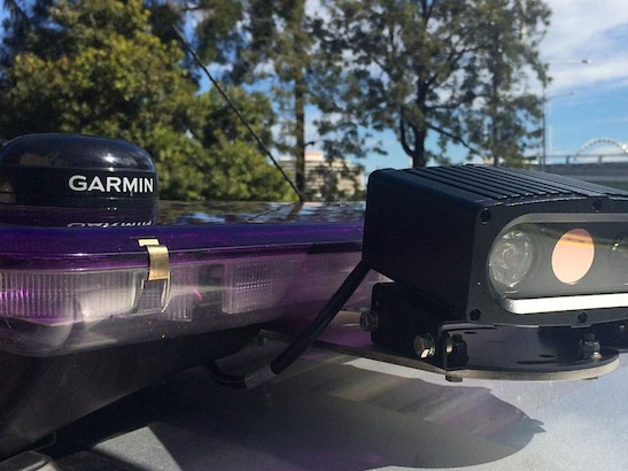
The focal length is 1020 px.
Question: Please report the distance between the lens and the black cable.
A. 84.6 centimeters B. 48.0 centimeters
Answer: A. 84.6 centimeters

